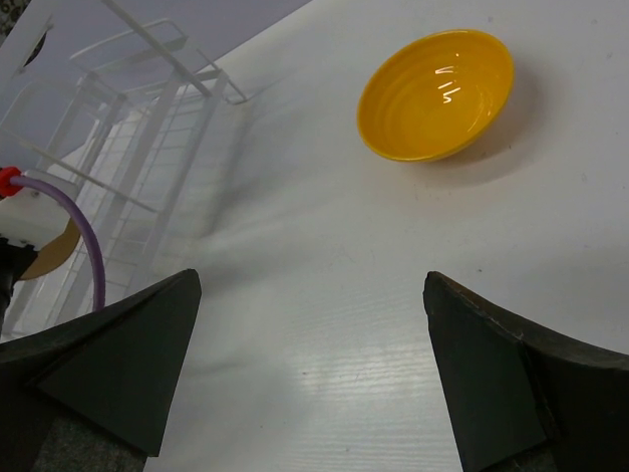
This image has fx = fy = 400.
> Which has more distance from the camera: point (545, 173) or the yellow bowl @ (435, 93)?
the yellow bowl @ (435, 93)
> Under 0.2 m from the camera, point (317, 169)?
no
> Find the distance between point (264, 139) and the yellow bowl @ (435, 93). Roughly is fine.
0.22 m
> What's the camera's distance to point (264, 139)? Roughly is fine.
0.49 m
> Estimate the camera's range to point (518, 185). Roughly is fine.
0.30 m
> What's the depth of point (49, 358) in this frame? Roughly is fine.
0.07 m
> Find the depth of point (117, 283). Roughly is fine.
0.53 m
